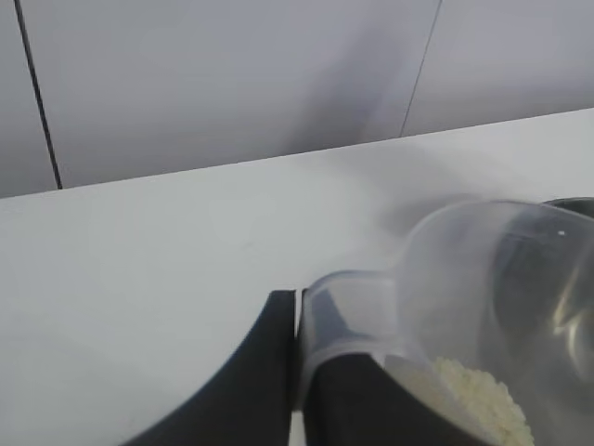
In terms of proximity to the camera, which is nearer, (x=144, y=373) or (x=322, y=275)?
(x=144, y=373)

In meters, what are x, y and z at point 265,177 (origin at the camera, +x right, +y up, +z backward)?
(-0.033, 0.031, -0.438)

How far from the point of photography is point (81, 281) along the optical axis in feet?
1.031

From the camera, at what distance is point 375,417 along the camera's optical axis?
0.219ft

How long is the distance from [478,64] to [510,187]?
229 mm

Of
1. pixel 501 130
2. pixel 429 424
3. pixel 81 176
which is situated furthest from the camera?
pixel 501 130

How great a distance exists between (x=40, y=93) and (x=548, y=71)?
650 mm

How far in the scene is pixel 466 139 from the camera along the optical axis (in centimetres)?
54.1

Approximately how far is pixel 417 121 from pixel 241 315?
0.425 m

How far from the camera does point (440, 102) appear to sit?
2.086 feet

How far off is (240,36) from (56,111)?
180mm

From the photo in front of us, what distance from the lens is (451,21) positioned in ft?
1.835

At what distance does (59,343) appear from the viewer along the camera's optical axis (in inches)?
10.88

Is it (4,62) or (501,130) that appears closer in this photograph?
(4,62)

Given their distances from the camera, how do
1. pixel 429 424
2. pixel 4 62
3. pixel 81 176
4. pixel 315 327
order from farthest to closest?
pixel 81 176
pixel 4 62
pixel 315 327
pixel 429 424

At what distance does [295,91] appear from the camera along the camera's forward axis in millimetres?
524

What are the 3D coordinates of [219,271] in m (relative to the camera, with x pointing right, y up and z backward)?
(-0.058, -0.042, -0.335)

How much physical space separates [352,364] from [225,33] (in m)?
0.421

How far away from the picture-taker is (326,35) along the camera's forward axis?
49.9 centimetres

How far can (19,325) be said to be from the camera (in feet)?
0.927

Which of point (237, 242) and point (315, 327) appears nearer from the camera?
point (315, 327)

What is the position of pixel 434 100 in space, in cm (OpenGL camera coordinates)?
(17.3, 14.4, -62.9)

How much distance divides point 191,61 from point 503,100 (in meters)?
0.460
